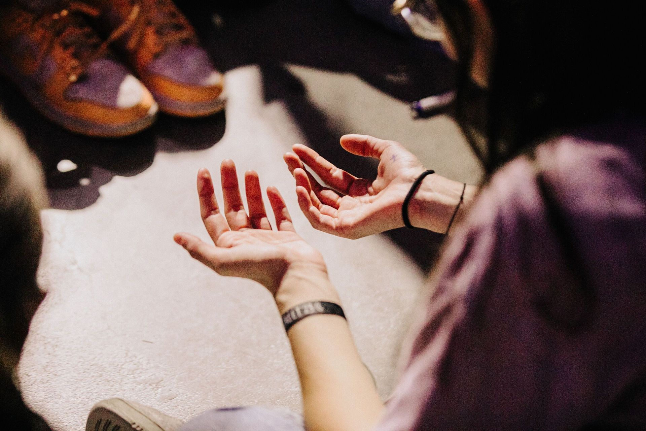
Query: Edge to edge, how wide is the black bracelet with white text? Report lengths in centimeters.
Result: 1.3 cm
